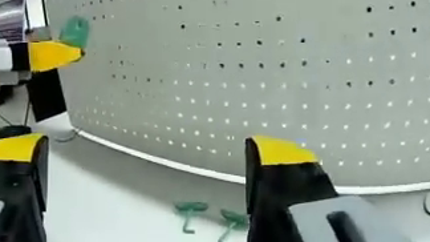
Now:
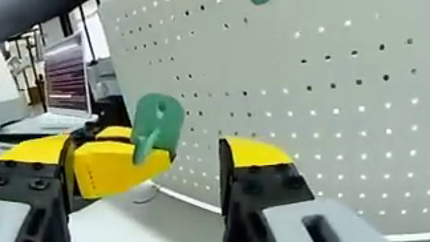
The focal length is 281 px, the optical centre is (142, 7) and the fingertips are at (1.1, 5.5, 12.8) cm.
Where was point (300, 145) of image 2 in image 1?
[212, 111]
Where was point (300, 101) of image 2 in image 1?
[213, 75]
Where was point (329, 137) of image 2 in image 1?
[237, 106]
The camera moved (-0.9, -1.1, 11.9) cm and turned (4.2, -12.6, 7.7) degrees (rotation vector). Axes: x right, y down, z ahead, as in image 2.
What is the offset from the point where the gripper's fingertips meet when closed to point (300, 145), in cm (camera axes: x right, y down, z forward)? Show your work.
Same point in image 1: (212, 111)
Lens distortion: too large to triangulate
Depth by eye ~ 22.9 cm
Right of the camera ~ 16.2 cm
Down from the camera ~ 14.0 cm
Offset = (right, down, depth) - fingertips = (16.2, 14.0, 22.9) - (1.1, 5.5, 12.8) = (15.1, 8.5, 10.1) cm
Would the fingertips close on that exact spot? no
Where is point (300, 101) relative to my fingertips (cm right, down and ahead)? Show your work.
Same point in image 1: (213, 75)
Lens distortion: too large to triangulate
Depth by eye ~ 22.8 cm
Right of the camera ~ 15.2 cm
Down from the camera ~ 9.0 cm
Offset = (right, down, depth) - fingertips = (15.2, 9.0, 22.8) - (1.1, 5.5, 12.8) = (14.1, 3.5, 10.0) cm
Would the fingertips close on that exact spot? no
